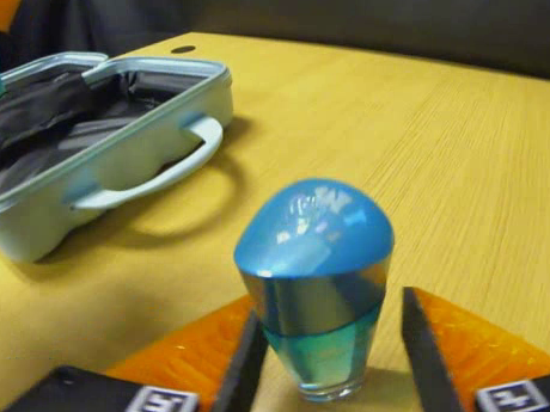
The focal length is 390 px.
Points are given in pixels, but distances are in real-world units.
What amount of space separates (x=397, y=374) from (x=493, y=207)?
196 mm

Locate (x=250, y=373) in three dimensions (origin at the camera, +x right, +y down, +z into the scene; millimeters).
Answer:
(-10, 60, 111)

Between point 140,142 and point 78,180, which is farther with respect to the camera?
point 140,142

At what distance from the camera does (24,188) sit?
0.821 ft

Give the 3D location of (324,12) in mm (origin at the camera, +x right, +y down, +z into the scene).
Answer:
(86, -413, 636)

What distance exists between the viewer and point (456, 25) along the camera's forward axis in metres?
0.523

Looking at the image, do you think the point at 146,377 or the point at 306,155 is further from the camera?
the point at 306,155

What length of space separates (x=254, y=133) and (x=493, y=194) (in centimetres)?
28.1

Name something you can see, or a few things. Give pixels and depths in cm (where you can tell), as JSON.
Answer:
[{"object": "tabletop", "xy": [527, 170], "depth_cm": 33.4}, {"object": "blue-capped bottle", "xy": [313, 288], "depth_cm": 9.8}, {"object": "suitcase", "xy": [86, 149]}]

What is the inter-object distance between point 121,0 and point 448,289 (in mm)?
1105

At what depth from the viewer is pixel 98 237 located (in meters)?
0.329

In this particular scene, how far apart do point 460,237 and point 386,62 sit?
0.444 meters

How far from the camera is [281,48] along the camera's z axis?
0.701 meters

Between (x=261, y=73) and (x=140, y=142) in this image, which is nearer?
(x=140, y=142)

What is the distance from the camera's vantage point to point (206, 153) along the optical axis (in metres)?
0.320

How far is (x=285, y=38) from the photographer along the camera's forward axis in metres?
0.727

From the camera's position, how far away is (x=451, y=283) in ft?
0.827

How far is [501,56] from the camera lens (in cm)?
51.7
